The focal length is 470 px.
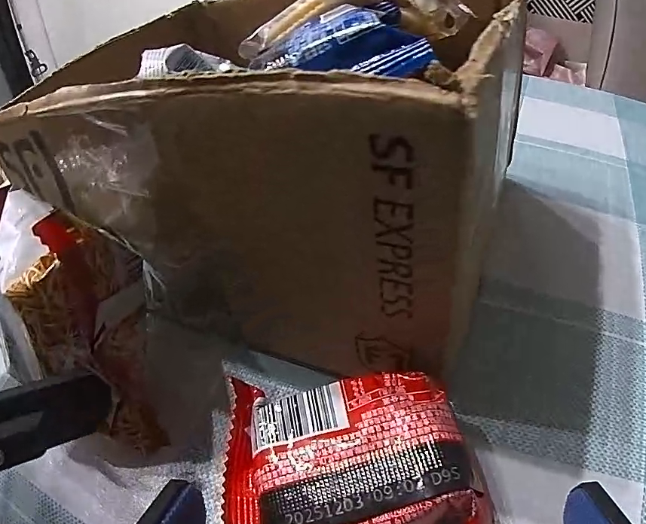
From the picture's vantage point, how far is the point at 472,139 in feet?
0.285

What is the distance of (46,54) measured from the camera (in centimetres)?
237.3

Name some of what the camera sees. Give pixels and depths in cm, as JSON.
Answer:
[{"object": "red packet", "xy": [353, 482], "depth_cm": 10.8}, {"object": "white bag", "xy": [59, 301], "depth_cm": 12.8}, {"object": "cardboard box", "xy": [286, 217], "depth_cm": 12.2}]

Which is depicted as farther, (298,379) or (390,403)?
(298,379)

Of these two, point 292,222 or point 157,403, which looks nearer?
point 292,222

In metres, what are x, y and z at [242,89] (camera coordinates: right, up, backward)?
(-0.019, 0.040, -0.101)

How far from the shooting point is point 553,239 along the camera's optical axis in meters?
0.214

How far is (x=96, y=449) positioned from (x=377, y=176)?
14.8cm

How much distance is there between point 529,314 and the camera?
0.179 metres

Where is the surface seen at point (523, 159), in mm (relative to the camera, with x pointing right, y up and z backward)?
(125, 71, -275)

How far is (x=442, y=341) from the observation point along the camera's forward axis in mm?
130

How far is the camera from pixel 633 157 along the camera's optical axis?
0.277m

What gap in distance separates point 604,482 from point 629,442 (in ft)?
0.068

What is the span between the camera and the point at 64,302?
0.424 ft

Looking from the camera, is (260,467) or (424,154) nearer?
(424,154)

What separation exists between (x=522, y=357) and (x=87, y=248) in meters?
0.160

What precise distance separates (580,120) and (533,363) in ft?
0.851

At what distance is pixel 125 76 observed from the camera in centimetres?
23.7
